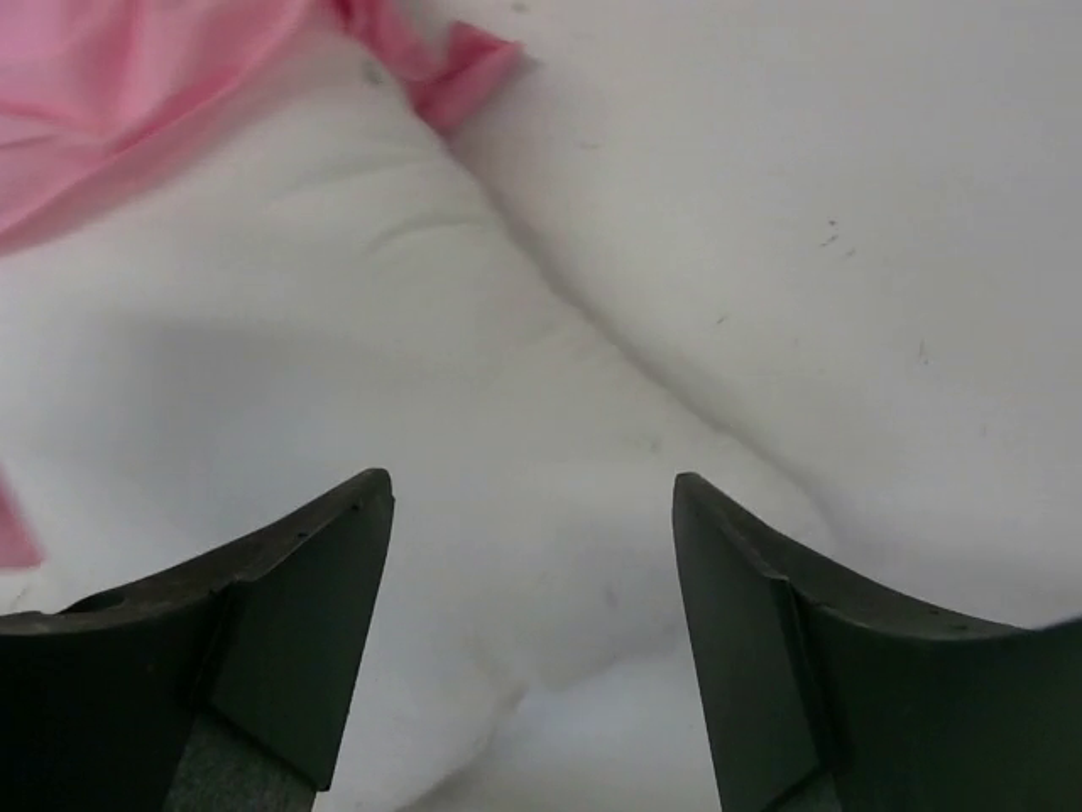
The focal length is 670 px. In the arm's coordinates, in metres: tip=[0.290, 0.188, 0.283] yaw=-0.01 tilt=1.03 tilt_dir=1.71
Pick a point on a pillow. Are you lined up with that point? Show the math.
Pillow: pixel (338, 339)
Where the gripper would land, going straight down: (607, 491)
Offset right in the picture: about -0.103 m
Offset up in the picture: about 0.059 m
Picture right, in the arm's axes = (cos(yaw), sin(yaw)) = (cos(-0.01), sin(-0.01)) = (1.000, -0.010)
Picture up, in the arm's axes = (-sin(yaw), cos(yaw)) = (0.010, 1.000)
Move = offset right * picture right + offset up * picture up = -0.103 * (1.000, -0.010) + 0.059 * (0.010, 1.000) = (-0.102, 0.060) m
New position = tip + move = (0.290, 0.188) + (-0.102, 0.060) = (0.188, 0.248) m
Length of the move = sqrt((-0.102)^2 + 0.060^2) = 0.118 m
Lined up (within 0.02 m)? 0.118 >= 0.02, so no
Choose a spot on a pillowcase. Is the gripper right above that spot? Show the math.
Pillowcase: pixel (136, 85)
Where the gripper would land, going straight down: (607, 491)
Offset right in the picture: about -0.196 m
Offset up in the picture: about 0.170 m
Picture right, in the arm's axes = (cos(yaw), sin(yaw)) = (cos(-0.01), sin(-0.01)) = (1.000, -0.010)
Picture up, in the arm's axes = (-sin(yaw), cos(yaw)) = (0.010, 1.000)
Move = offset right * picture right + offset up * picture up = -0.196 * (1.000, -0.010) + 0.170 * (0.010, 1.000) = (-0.194, 0.172) m
New position = tip + move = (0.290, 0.188) + (-0.194, 0.172) = (0.096, 0.360) m
Length of the move = sqrt((-0.194)^2 + 0.172^2) = 0.259 m
Lined up (within 0.02 m)? 0.259 >= 0.02, so no
